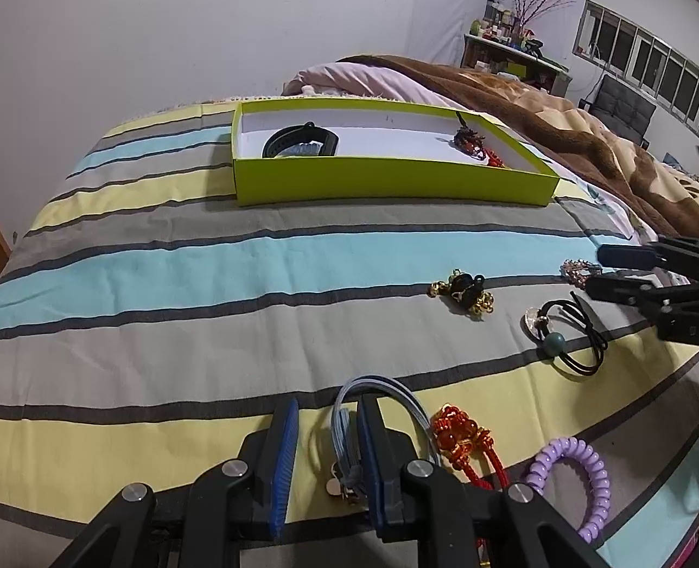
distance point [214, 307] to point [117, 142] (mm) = 303
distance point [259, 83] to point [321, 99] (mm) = 1139
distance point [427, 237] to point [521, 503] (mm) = 171
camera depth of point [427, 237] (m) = 0.209
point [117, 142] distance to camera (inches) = 11.5
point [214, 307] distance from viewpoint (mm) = 151
